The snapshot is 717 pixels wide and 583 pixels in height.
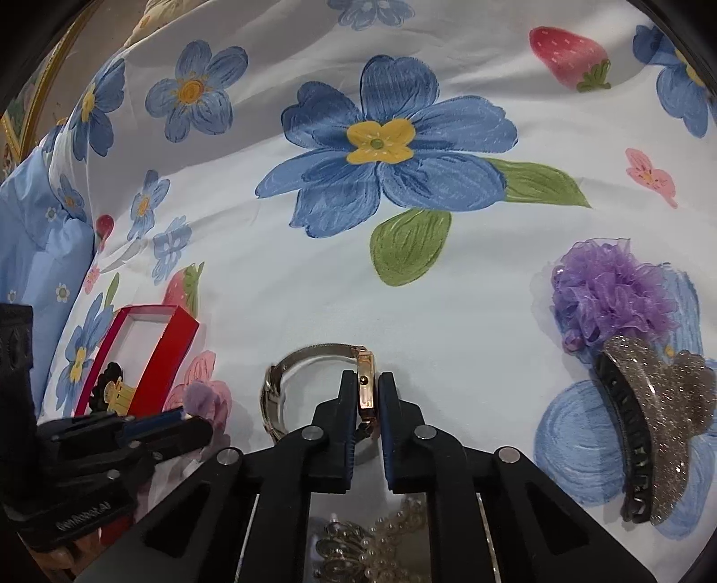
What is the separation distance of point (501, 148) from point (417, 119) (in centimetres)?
9.6

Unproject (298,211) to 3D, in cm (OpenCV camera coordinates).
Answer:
(-6.0, -8.7, 23.4)

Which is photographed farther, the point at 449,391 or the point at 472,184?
the point at 472,184

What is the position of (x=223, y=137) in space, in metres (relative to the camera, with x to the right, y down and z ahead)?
(-0.197, -0.239, 0.296)

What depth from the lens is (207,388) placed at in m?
0.153

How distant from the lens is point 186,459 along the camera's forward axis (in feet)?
0.459

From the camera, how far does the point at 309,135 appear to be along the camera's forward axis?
0.926ft

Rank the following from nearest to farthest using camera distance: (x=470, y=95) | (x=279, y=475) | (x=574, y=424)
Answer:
(x=279, y=475) → (x=574, y=424) → (x=470, y=95)

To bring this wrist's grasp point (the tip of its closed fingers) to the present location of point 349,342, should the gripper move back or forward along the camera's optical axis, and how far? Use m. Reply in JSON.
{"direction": "forward", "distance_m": 0.022}

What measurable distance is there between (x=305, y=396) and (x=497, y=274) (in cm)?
12.9

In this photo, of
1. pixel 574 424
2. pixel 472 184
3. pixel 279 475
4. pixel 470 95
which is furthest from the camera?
pixel 470 95

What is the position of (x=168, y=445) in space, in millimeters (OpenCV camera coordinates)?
(-101, 71, 102)

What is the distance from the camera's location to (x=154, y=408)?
165 mm

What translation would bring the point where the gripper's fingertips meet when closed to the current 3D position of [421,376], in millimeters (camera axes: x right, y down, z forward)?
(27, -3, 1)

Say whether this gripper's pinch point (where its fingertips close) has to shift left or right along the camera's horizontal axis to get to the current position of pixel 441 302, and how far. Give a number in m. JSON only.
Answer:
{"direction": "right", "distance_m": 0.041}

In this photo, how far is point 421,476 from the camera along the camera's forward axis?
0.214 ft

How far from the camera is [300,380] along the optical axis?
0.486 ft

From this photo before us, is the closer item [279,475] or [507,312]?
[279,475]

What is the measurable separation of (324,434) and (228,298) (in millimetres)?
173

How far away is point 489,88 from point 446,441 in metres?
0.346

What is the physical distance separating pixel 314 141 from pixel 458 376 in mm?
296

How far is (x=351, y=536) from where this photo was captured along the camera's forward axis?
9.2 cm

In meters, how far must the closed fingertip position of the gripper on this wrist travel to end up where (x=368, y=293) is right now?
0.057

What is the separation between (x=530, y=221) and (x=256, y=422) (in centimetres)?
21.7

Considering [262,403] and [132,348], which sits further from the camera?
[132,348]

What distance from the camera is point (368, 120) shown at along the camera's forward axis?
0.858 ft

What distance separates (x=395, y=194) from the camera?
210 mm
